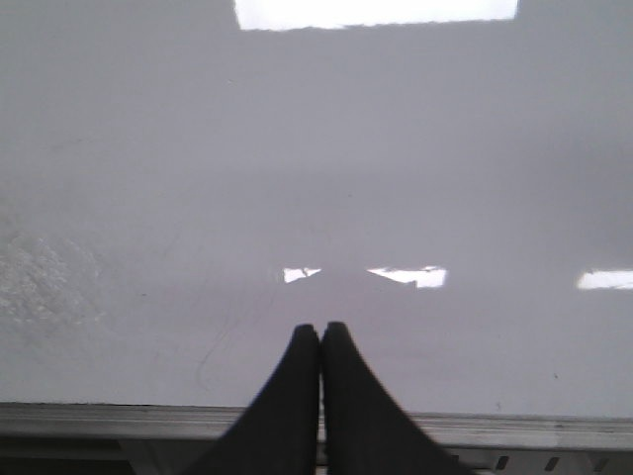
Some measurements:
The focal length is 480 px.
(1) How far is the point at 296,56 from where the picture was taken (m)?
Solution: Approx. 0.300 m
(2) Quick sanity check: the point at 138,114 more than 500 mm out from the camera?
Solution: No
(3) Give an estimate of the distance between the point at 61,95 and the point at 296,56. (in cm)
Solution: Approx. 15.0 cm
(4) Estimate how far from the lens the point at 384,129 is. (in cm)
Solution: Approx. 29.6 cm
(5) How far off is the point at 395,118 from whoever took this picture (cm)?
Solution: Approx. 29.6 cm
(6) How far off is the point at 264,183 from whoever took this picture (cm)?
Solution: Approx. 30.0 cm
